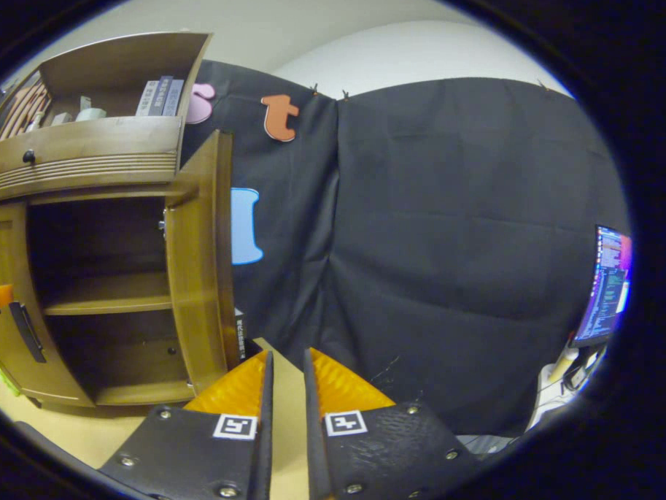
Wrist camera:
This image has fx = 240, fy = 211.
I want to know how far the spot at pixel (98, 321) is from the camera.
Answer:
42.3 cm.
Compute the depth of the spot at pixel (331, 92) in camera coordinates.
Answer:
110.3 cm.
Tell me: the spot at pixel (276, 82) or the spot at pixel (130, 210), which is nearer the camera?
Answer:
The spot at pixel (130, 210).
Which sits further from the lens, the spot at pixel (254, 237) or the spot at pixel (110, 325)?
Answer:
The spot at pixel (254, 237).
